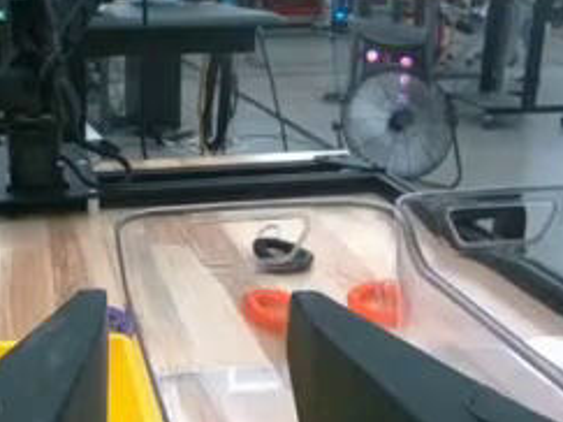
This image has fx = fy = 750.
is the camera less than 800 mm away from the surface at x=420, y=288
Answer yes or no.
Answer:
yes
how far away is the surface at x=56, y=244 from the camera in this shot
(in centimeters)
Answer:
65.7
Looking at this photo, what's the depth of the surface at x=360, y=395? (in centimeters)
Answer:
8.4
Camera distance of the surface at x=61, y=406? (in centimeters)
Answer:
6.8
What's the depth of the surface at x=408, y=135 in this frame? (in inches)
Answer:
144.8
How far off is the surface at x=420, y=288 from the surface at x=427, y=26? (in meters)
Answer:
4.026
